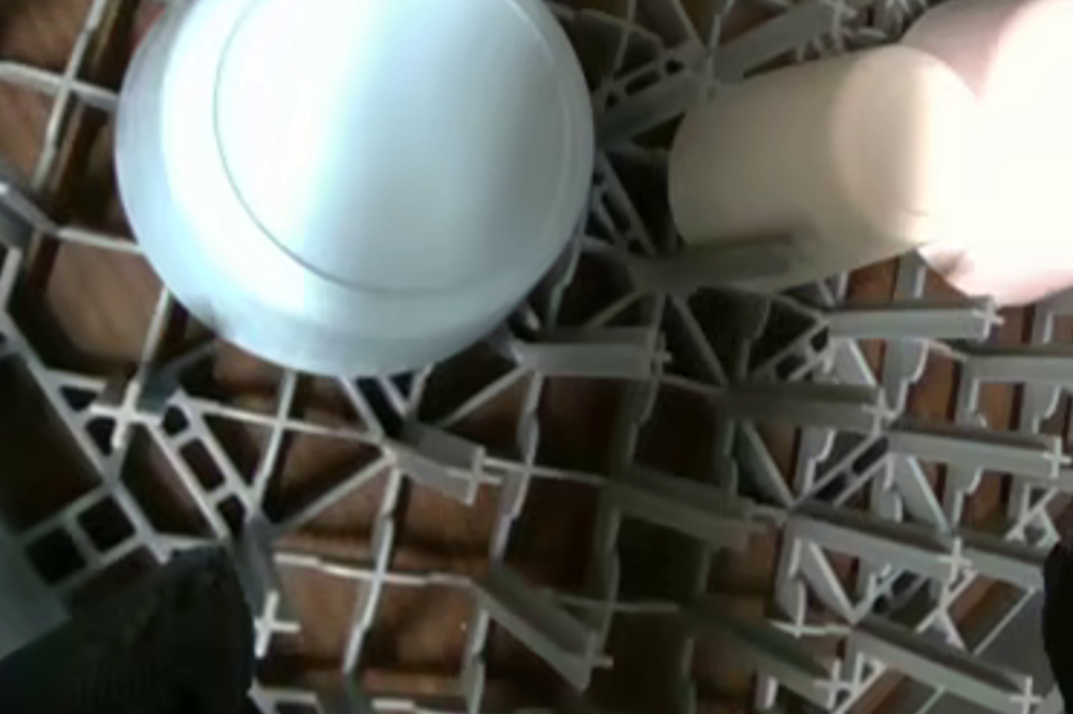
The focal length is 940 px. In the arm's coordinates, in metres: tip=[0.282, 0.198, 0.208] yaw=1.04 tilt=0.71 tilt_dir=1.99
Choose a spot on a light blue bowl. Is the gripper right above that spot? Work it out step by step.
Light blue bowl: pixel (354, 143)
Spot straight below the gripper: (315, 434)
Offset right in the image ≈ -0.007 m (as if seen from straight overhead; perspective puts the point's pixel right of the landing spot)
Offset up in the image ≈ 0.070 m
Image right, in the arm's axes = (cos(yaw), sin(yaw)) = (cos(1.04), sin(1.04)) = (0.506, 0.862)
Image up, in the arm's axes = (-sin(yaw), cos(yaw)) = (-0.862, 0.506)
Move = offset right × image right + offset up × image up = -0.007 × (0.506, 0.862) + 0.070 × (-0.862, 0.506) = (-0.064, 0.029) m
Goal = tip + move = (0.282, 0.198) + (-0.064, 0.029) = (0.218, 0.227) m
Distance to move = √((-0.064)² + 0.029²) = 0.070 m
Lined up (within 0.02 m)? 0.070 ≥ 0.02, so no
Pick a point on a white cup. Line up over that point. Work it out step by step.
White cup: pixel (817, 171)
Spot straight below the gripper: (315, 434)
Offset right in the image ≈ 0.120 m
Offset up in the image ≈ 0.078 m
Image right, in the arm's axes = (cos(yaw), sin(yaw)) = (cos(1.04), sin(1.04)) = (0.506, 0.862)
Image up, in the arm's axes = (-sin(yaw), cos(yaw)) = (-0.862, 0.506)
Move = offset right × image right + offset up × image up = 0.120 × (0.506, 0.862) + 0.078 × (-0.862, 0.506) = (-0.007, 0.143) m
Goal = tip + move = (0.282, 0.198) + (-0.007, 0.143) = (0.275, 0.341) m
Distance to move = √((-0.007)² + 0.143²) = 0.143 m
Already lined up (within 0.02 m)? 0.143 ≥ 0.02, so no
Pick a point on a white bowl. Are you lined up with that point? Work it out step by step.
White bowl: pixel (1062, 128)
Spot straight below the gripper: (315, 434)
Offset right in the image ≈ 0.219 m
Offset up in the image ≈ 0.102 m
Image right, in the arm's axes = (cos(yaw), sin(yaw)) = (cos(1.04), sin(1.04)) = (0.506, 0.862)
Image up, in the arm's axes = (-sin(yaw), cos(yaw)) = (-0.862, 0.506)
Move = offset right × image right + offset up × image up = 0.219 × (0.506, 0.862) + 0.102 × (-0.862, 0.506) = (0.023, 0.240) m
Goal = tip + move = (0.282, 0.198) + (0.023, 0.240) = (0.305, 0.438) m
Distance to move = √(0.023² + 0.240²) = 0.241 m
Lined up (within 0.02 m)? 0.241 ≥ 0.02, so no
